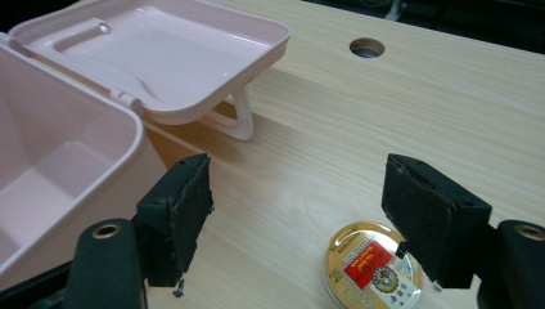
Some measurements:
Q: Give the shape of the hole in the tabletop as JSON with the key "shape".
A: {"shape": "round"}
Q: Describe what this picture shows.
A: A robot gripper's two black fingers reach over a light wooden table holding an open pale pink box with a handle on its lid and a small round tin with a red label.
Q: How far are the surface at (x=265, y=174) and the surface at (x=207, y=21) from each other? Roughly is fine.
A: 18 centimetres
Q: How much is the distance from the small round tin at (x=374, y=265) to the surface at (x=427, y=259)? Roughly is fine.
A: 15 centimetres
Q: Can you tell me which is farther away, the surface at (x=265, y=174) or the small round tin at (x=374, y=265)?
A: The surface at (x=265, y=174)
Q: what depth is the surface at (x=279, y=202) at
Roughly is fine.
A: 27 centimetres
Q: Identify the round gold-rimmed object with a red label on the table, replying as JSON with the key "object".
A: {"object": "tin"}
